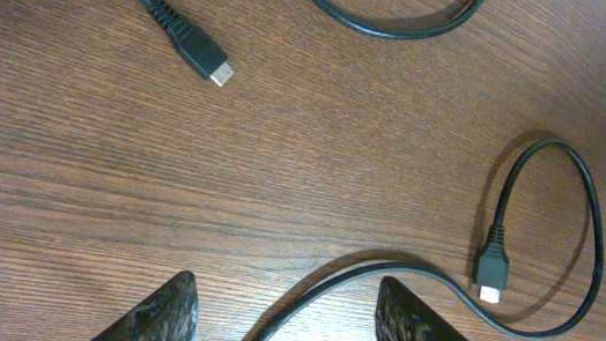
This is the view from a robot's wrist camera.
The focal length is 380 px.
(1) What's the grasp width for the black plug near (493, 260), in centimeters?
Solution: 2.2
(2) Tell me how long the black plug near (493, 260) is, end to end. Answer in centimeters.
Solution: 5.3
(3) how far away is the black plug near (493, 260) from the camera in this shot
Answer in centimeters.
Solution: 25.4
